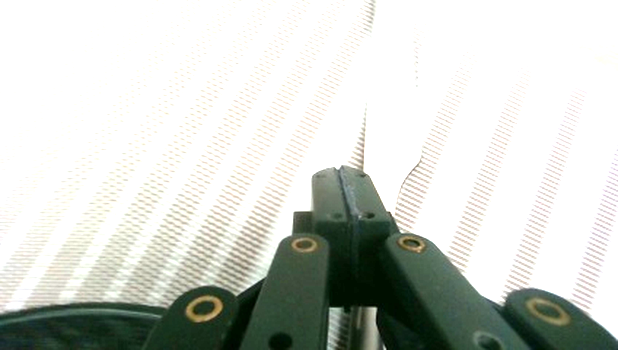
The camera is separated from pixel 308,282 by 6 cm.
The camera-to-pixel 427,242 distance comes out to 7 cm.
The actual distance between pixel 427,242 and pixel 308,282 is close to 3 cm.
